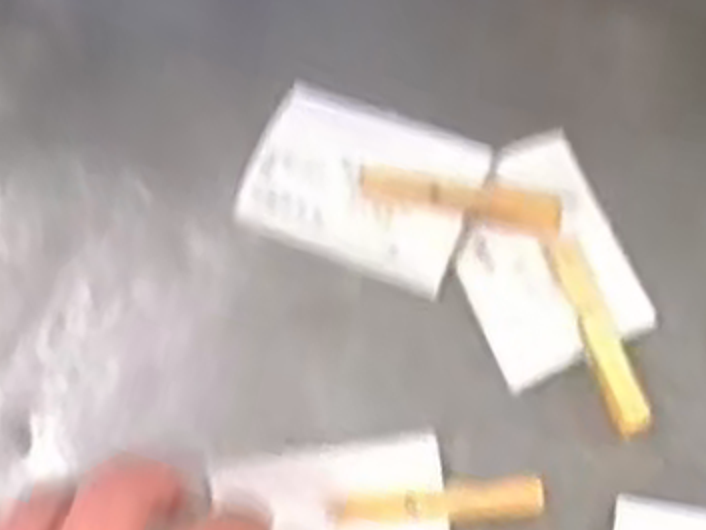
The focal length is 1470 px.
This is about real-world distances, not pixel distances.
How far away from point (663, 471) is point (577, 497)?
0.102ft

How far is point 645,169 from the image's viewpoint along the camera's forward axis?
1.745 feet

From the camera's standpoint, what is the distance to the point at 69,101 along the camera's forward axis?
0.549 meters

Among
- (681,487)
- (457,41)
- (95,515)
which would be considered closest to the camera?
(95,515)

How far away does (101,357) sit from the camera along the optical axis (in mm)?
520

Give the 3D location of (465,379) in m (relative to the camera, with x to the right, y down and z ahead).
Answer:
(0.039, 0.040, 0.513)

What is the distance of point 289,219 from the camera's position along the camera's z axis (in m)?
0.523

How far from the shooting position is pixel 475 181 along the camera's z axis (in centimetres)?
51.9

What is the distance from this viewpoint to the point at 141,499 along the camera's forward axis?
44.1 cm

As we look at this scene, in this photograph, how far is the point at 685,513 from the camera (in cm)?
49.2

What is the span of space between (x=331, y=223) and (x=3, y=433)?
13.4cm

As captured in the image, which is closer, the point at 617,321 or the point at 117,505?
the point at 117,505

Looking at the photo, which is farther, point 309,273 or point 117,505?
point 309,273

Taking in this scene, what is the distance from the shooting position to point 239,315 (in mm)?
527

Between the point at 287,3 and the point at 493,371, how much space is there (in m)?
0.159

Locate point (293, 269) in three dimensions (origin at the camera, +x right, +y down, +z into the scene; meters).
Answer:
(-0.021, 0.002, 0.527)

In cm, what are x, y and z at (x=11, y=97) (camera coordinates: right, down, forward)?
(-12.4, -6.1, 54.8)

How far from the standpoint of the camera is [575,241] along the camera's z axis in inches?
20.28

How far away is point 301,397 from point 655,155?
0.155 m

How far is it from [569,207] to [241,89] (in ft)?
0.422

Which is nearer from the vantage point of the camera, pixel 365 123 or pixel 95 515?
pixel 95 515

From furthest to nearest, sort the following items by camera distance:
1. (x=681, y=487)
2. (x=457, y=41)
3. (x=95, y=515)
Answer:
(x=457, y=41)
(x=681, y=487)
(x=95, y=515)

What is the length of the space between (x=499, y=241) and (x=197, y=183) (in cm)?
11.1
